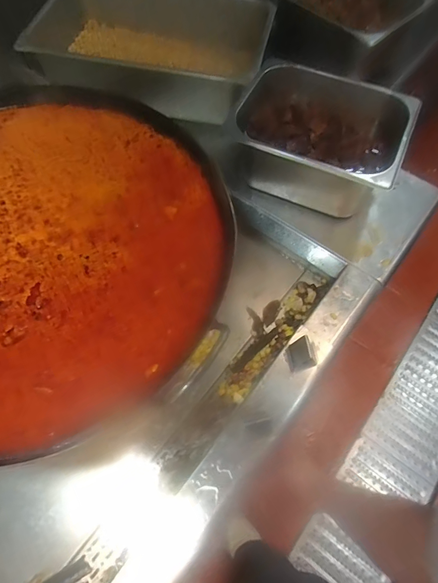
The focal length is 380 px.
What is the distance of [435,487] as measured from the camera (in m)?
1.232

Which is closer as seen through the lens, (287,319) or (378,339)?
(287,319)

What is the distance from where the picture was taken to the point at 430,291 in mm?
1490

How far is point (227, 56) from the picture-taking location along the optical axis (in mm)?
966

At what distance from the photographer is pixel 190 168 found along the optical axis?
586 mm

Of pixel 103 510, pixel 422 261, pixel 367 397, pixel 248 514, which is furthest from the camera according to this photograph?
pixel 422 261

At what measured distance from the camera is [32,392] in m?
0.430

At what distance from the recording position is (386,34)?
808mm

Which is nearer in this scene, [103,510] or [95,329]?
[95,329]

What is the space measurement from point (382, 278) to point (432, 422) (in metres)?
0.882

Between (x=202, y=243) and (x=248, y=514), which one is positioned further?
(x=248, y=514)

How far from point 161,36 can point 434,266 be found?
1.261 meters

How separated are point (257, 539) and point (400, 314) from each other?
0.919 meters

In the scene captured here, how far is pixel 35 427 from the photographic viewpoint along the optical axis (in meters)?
0.411

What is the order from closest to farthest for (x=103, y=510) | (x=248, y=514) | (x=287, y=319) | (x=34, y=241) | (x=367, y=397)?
(x=34, y=241)
(x=103, y=510)
(x=287, y=319)
(x=248, y=514)
(x=367, y=397)

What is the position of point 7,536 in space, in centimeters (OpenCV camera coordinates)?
(-31.5, 36.5, 56.9)

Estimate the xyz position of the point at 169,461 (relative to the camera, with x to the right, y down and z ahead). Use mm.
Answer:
(-80, 275, 618)

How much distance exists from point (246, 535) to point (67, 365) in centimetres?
89.8

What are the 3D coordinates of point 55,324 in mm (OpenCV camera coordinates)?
(-198, 40, 464)

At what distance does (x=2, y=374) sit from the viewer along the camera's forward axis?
17.28 inches

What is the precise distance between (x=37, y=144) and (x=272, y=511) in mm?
1082

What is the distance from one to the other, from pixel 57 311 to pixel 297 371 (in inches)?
15.05

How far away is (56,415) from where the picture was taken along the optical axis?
41.8cm
